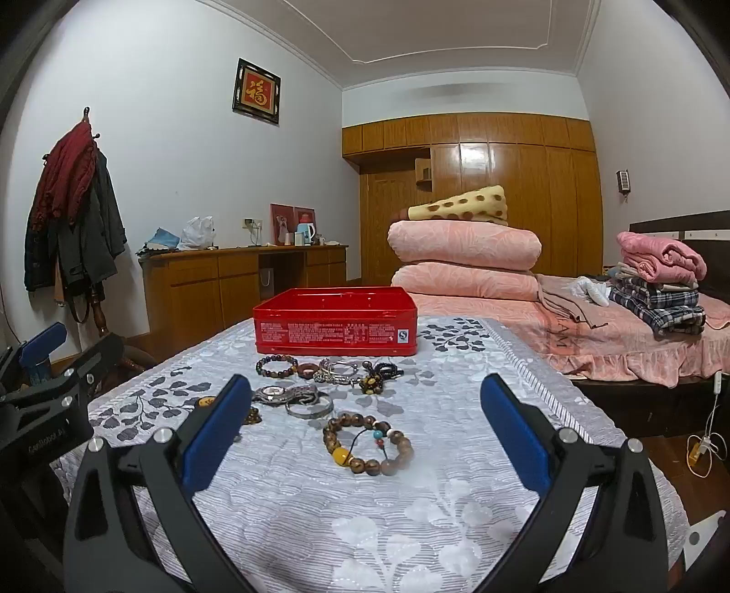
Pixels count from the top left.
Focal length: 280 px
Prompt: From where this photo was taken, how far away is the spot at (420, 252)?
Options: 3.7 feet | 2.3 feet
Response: 3.7 feet

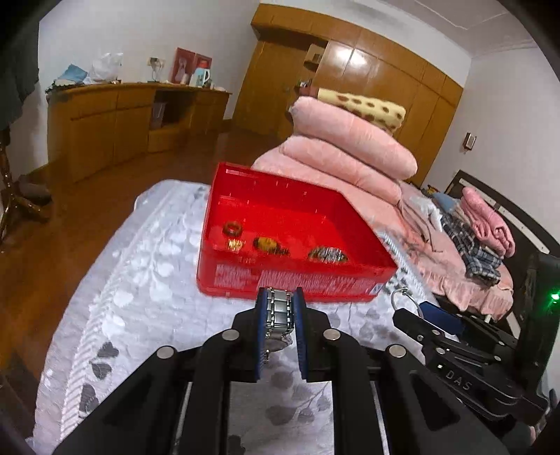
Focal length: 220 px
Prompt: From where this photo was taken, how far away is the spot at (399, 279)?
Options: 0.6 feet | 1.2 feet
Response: 1.2 feet

